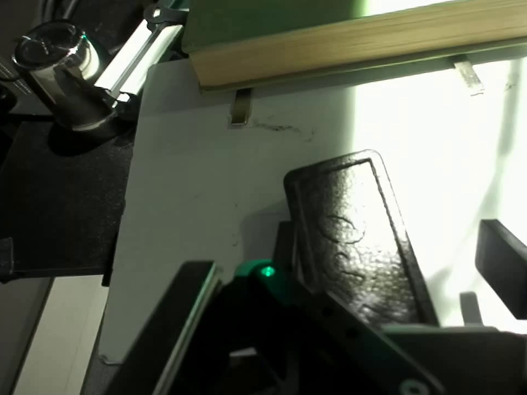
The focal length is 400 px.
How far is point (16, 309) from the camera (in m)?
1.234
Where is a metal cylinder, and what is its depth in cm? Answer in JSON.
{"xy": [60, 59], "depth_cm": 28.3}
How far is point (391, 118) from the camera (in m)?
0.242
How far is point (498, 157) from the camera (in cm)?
22.0
